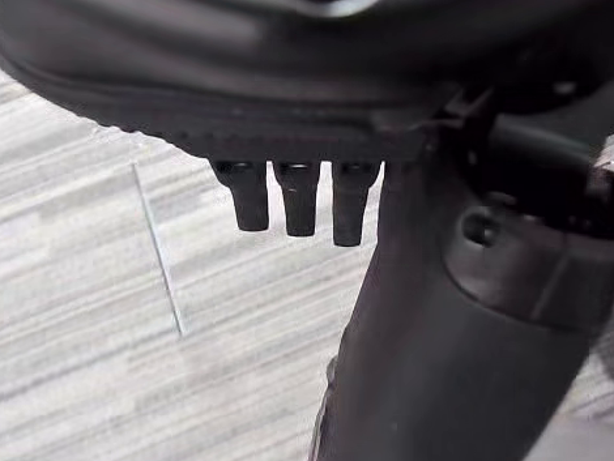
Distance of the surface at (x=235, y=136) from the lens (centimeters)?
Looks like 7 centimeters.

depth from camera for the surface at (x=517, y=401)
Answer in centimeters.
About 7 centimeters.

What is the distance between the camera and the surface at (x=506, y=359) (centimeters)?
It's 7 centimeters away.

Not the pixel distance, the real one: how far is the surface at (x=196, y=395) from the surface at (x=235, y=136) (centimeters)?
Just about 62 centimeters.

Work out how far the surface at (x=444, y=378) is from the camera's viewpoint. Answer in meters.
It's about 0.07 meters away.

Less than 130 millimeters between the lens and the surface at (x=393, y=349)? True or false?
true

